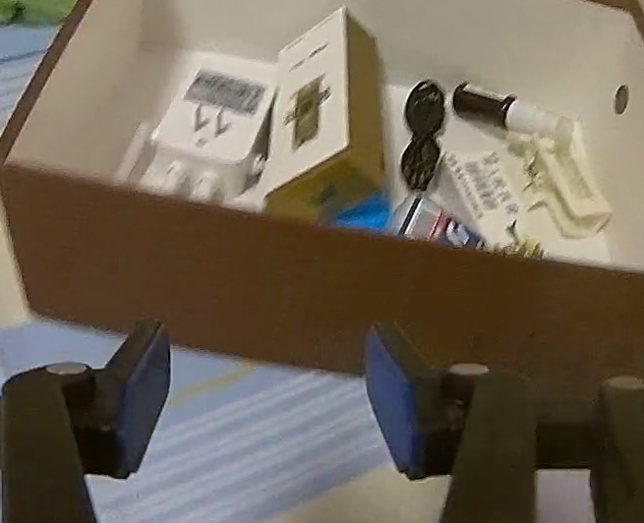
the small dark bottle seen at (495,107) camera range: 48.3 centimetres
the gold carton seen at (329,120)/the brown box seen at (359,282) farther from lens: the gold carton
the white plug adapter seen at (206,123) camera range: 42.4 centimetres
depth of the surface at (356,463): 35.1 centimetres
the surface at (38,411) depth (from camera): 9.0 centimetres
